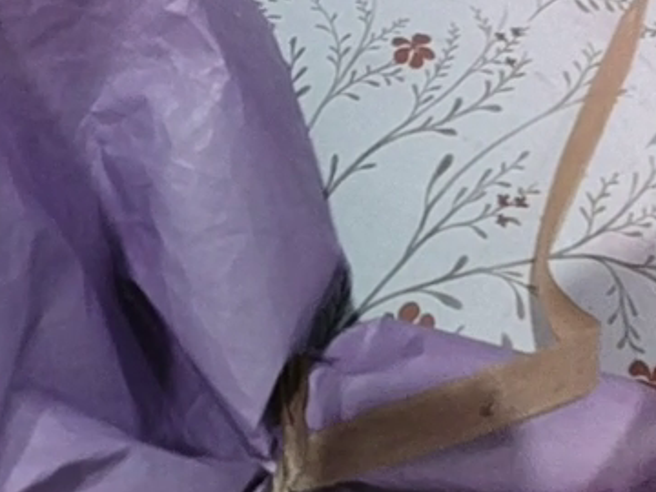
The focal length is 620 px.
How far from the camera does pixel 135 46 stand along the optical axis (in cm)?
9.1

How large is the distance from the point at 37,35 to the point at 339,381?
0.248ft

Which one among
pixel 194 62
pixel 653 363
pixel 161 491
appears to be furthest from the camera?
pixel 653 363

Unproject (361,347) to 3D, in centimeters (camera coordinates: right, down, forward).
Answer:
(0.6, 1.9, 11.5)

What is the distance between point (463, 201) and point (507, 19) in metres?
0.07

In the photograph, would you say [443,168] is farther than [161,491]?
Yes

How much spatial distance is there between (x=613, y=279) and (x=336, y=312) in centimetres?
8.1

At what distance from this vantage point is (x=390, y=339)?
0.377 feet

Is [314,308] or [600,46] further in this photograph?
[600,46]

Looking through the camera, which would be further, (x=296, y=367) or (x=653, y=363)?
(x=653, y=363)

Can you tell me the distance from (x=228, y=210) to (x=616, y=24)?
0.570 feet

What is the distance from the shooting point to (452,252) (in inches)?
6.62

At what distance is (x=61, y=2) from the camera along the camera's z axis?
3.30 inches

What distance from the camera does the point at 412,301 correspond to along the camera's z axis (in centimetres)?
16.4

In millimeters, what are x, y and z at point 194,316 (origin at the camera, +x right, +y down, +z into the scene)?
(-20, 11, 92)

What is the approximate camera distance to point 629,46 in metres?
0.19

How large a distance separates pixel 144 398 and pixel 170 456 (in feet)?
0.07

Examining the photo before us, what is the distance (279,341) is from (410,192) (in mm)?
87

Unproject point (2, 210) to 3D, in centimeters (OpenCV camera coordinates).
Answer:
(-3.6, -0.4, 6.3)

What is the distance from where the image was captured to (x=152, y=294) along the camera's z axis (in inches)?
3.65

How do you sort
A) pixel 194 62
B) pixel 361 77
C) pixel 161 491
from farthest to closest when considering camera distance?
pixel 361 77
pixel 194 62
pixel 161 491

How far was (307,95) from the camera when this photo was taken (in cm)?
18.1

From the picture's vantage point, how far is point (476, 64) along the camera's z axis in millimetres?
188
